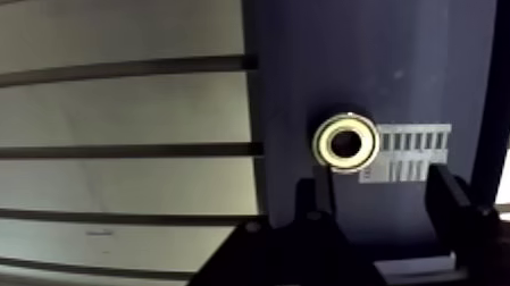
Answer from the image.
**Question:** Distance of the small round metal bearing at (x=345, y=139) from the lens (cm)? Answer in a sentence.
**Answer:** From the viewpoint of this photo, the small round metal bearing at (x=345, y=139) is 22.6cm away.

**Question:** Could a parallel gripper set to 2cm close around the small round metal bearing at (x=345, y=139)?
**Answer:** No

